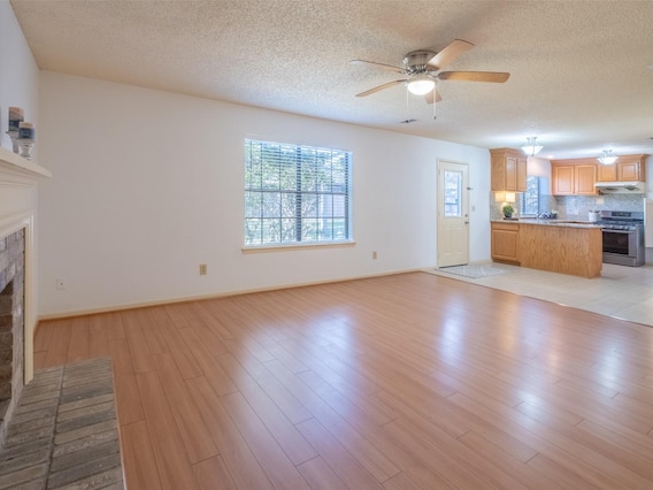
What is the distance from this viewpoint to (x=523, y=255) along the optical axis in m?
6.91

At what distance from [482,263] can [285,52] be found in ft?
19.5

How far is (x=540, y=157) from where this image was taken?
8.56 meters

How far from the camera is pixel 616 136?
6.05m

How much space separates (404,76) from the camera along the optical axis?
11.1 ft

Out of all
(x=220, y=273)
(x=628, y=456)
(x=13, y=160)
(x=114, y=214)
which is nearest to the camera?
(x=13, y=160)

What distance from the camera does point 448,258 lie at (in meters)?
6.84

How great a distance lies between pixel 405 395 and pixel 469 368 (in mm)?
651

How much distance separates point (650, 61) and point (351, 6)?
2701mm

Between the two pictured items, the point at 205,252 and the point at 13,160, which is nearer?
the point at 13,160

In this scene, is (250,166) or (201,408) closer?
(201,408)

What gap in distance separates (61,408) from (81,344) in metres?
1.24

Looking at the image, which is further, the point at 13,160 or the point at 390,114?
the point at 390,114

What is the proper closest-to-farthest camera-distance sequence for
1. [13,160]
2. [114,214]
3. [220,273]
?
[13,160]
[114,214]
[220,273]

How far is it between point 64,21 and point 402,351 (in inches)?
138

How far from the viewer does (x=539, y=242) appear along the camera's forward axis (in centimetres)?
657

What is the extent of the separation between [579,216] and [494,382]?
337 inches

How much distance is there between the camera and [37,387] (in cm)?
191

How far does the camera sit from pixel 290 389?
219 centimetres

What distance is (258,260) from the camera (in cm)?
459

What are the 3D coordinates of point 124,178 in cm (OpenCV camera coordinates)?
(-216, -71, 366)

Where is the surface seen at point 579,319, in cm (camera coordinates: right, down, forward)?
(259, 76, 369)

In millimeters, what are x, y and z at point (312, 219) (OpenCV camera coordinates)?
(-218, -381, 5132)
